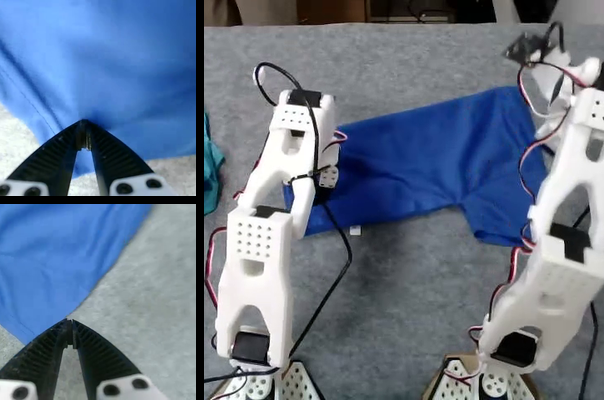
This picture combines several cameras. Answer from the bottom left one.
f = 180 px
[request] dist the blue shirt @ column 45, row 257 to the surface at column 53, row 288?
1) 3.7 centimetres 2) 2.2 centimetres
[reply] 1
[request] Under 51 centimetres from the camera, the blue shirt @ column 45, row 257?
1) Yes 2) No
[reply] 1
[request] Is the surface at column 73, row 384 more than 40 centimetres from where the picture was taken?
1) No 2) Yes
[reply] 1
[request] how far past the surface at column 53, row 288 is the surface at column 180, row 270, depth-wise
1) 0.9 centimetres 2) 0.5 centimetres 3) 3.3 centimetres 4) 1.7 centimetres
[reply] 3
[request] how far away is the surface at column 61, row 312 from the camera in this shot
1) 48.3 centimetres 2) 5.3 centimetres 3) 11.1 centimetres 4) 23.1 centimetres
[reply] 4
